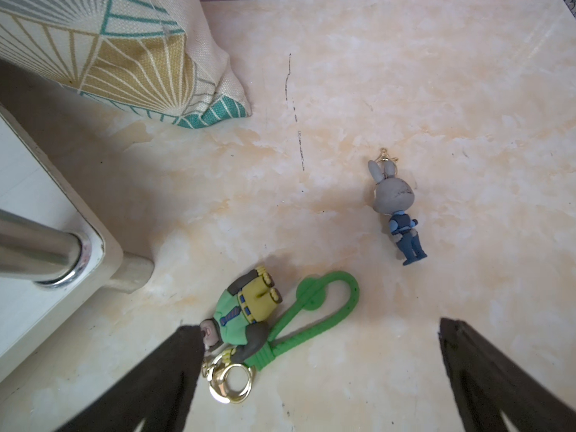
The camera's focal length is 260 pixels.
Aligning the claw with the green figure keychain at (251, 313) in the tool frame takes 4.8 cm left and 5.9 cm down.
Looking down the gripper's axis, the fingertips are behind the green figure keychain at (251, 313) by 6.3 cm.
